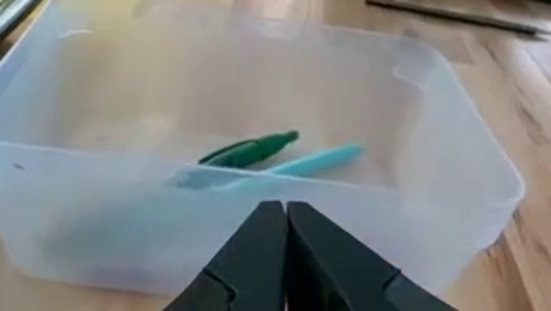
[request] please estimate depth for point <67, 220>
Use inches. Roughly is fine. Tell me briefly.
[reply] Approximately 7 inches.
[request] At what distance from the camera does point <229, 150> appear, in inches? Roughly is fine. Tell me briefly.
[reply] 11 inches.
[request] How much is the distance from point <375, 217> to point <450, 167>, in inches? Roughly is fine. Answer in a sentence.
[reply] The distance is about 3 inches.
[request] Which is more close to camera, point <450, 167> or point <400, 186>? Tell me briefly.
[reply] Looks like point <450, 167>.
